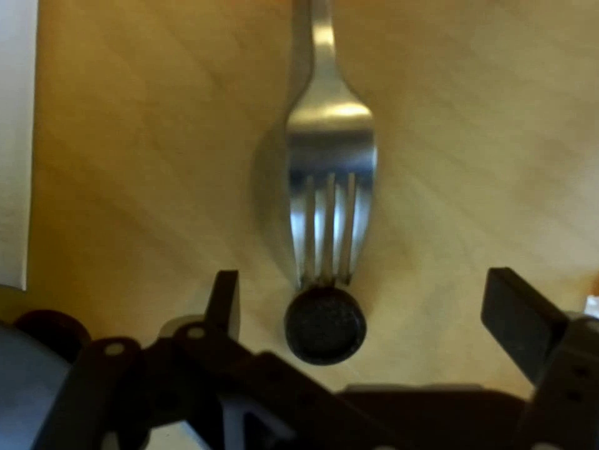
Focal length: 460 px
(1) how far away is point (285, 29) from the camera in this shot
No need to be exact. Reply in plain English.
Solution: Seen from the camera, point (285, 29) lies at a depth of 13 cm.
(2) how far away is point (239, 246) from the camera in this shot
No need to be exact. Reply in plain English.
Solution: Seen from the camera, point (239, 246) lies at a depth of 16 cm.
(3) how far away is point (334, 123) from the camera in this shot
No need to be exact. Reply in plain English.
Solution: Seen from the camera, point (334, 123) lies at a depth of 13 cm.
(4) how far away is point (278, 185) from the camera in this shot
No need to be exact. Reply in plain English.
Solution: Seen from the camera, point (278, 185) lies at a depth of 15 cm.
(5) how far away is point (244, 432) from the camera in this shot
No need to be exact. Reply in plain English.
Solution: Seen from the camera, point (244, 432) lies at a depth of 10 cm.
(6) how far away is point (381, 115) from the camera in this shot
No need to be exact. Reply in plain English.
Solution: Seen from the camera, point (381, 115) lies at a depth of 15 cm.
